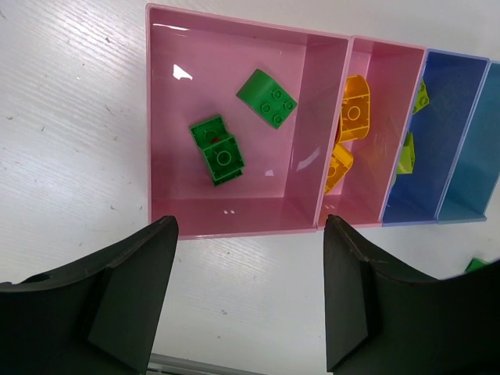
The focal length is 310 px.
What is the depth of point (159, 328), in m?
0.365
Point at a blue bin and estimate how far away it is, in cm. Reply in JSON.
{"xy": [454, 76], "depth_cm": 30.6}
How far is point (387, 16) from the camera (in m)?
0.308
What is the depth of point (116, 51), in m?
0.252
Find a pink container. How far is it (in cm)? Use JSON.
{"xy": [204, 56], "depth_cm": 26.9}
